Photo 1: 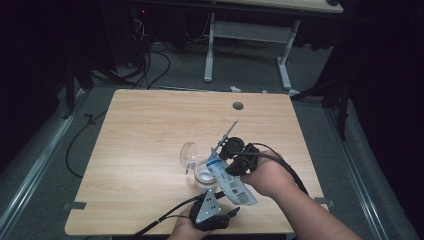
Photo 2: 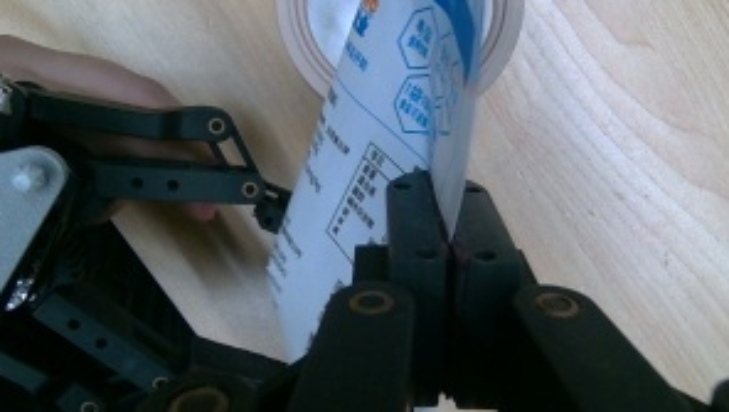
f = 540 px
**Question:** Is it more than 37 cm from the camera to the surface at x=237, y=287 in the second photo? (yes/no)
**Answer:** No.

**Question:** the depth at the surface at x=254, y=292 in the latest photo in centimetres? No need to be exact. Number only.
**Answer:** 27

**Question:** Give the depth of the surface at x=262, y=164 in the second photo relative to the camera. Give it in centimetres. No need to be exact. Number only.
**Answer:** 26

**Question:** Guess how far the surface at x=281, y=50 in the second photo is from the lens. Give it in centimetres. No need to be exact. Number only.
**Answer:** 26

